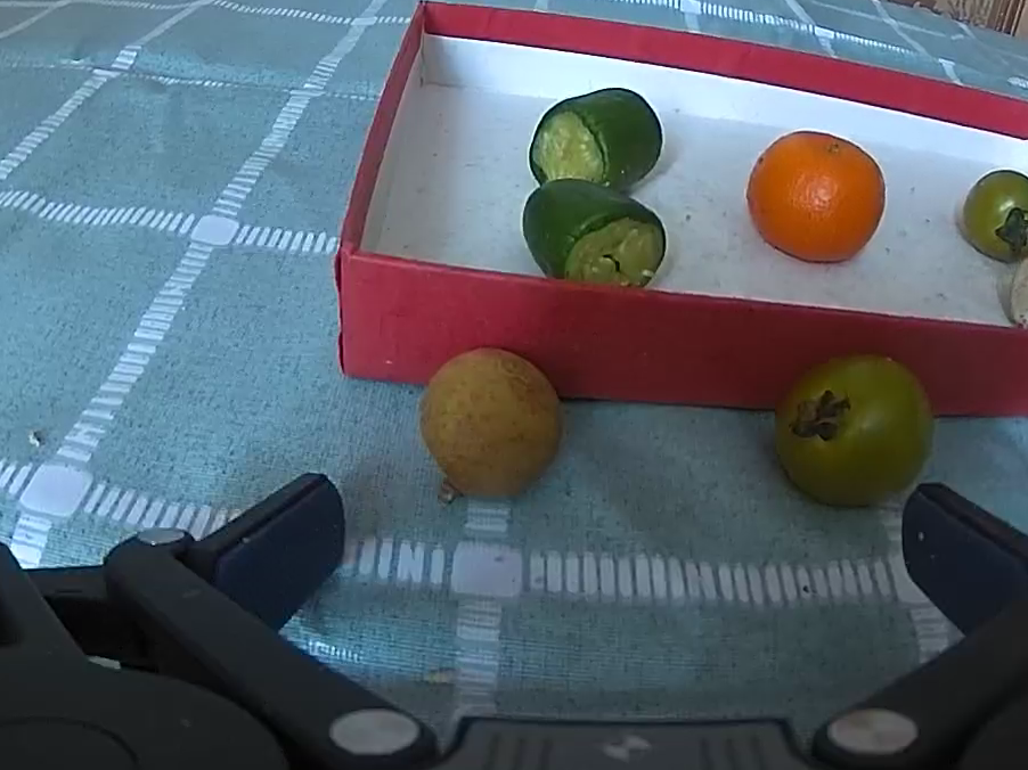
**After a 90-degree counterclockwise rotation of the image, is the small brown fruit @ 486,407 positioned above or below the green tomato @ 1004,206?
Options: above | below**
below

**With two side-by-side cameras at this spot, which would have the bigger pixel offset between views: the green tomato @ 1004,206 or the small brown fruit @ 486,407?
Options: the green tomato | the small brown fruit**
the small brown fruit

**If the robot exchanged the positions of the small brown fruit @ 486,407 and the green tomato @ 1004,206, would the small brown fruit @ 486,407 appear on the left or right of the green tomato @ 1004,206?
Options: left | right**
right

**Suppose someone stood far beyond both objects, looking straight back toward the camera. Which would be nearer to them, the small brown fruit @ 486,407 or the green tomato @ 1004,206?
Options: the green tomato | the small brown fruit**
the green tomato

